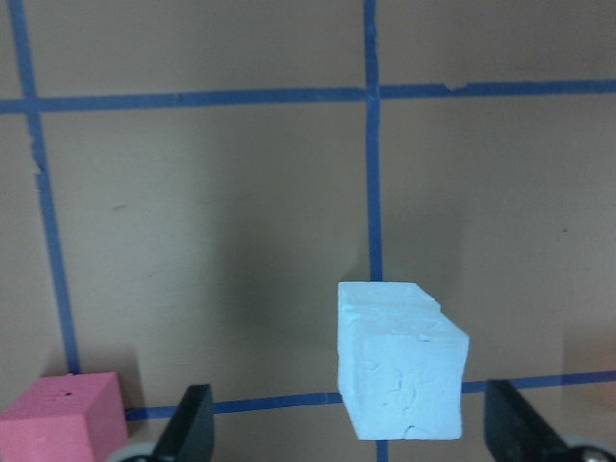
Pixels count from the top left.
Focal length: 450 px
Query: Looking at this photo, what's the depth of the pink cube at (58,422)?
Result: about 11.6 inches
Query: Which one's nearer, pixel (539,138) or pixel (76,424)?
Result: pixel (76,424)
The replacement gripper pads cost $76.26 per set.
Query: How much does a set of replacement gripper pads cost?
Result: $76.26
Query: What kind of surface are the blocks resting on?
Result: They are on a flat, plain greyish surface marked with blue lines.
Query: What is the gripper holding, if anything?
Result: Nothing
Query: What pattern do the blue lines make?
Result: A grid
